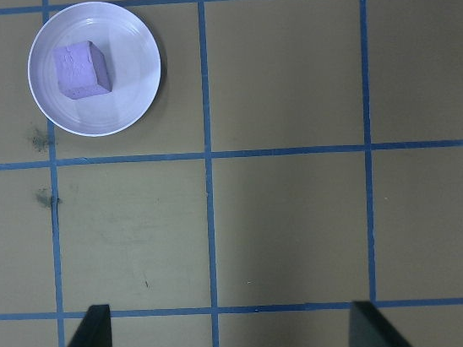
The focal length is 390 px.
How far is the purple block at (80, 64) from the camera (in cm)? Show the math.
Real size ≈ 7.7 cm
Edge pixels: (76, 43), (87, 96)
Size in the image = √((87 − 76)² + (96 − 43)²) = 54 px
Depth = focal length × real size ÷ size in the image = 390 × 7.7 ÷ 54 = 55.6 cm
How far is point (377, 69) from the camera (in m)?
0.59
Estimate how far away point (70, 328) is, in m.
0.61
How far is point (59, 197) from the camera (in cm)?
60.7
